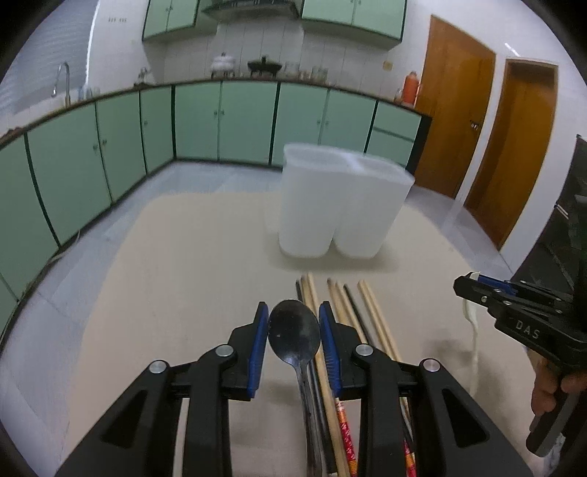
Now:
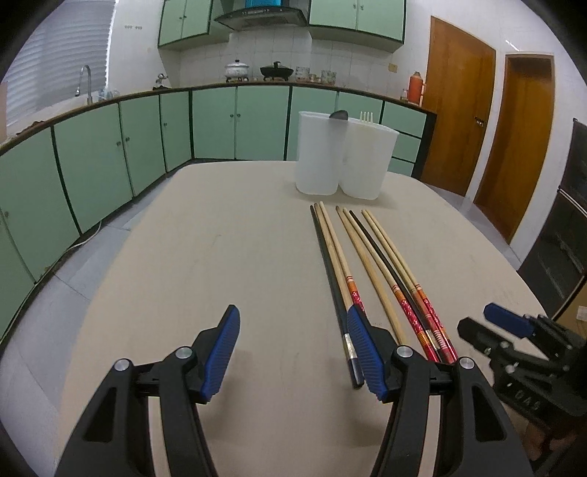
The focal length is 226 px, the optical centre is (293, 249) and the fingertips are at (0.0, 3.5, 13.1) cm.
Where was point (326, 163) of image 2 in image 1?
[318, 217]
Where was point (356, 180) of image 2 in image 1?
[352, 234]
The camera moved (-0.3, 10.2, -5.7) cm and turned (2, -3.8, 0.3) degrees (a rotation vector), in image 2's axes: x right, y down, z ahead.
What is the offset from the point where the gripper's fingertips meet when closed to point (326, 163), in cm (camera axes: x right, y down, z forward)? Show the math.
In image 1: (318, 217)
Lens distortion: too large to triangulate
Estimated depth ≈ 30.8 cm
Right of the camera ≈ 4.8 cm
Down from the camera ≈ -12.5 cm
Offset = (right, down, depth) − fingertips = (4.8, -12.5, 30.8) − (0.0, 3.5, 13.1) = (4.8, -16.0, 17.7) cm
If I closed now, would that point be between the fingertips? no
